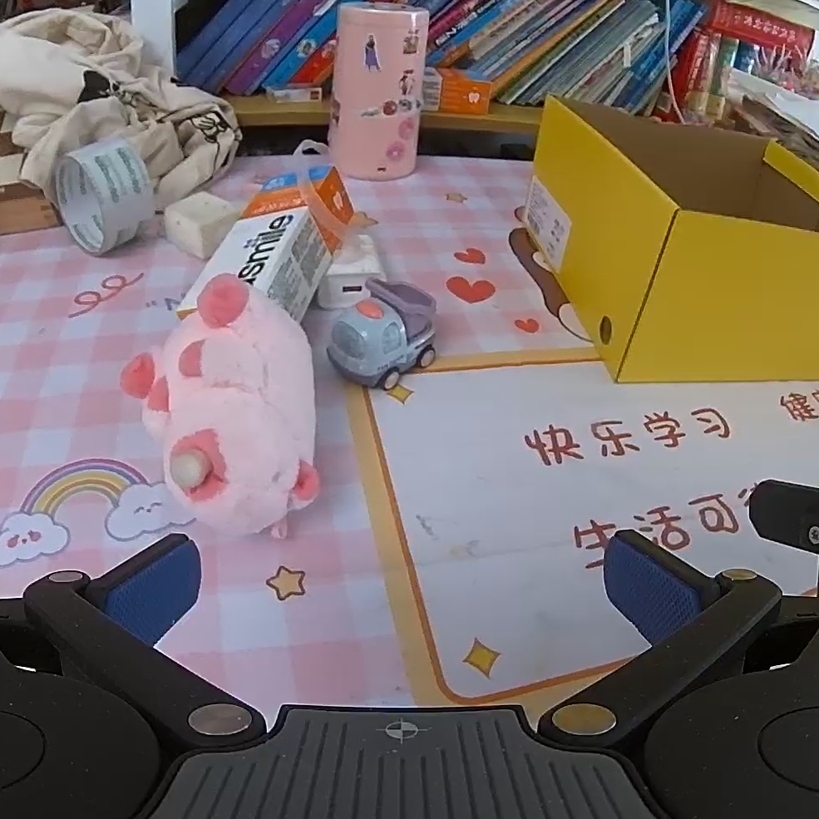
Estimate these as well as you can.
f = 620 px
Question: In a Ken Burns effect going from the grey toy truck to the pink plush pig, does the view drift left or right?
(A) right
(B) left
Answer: B

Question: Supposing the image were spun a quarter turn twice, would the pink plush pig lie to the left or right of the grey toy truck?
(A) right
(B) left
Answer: A

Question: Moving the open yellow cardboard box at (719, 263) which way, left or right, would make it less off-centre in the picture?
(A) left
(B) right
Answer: A

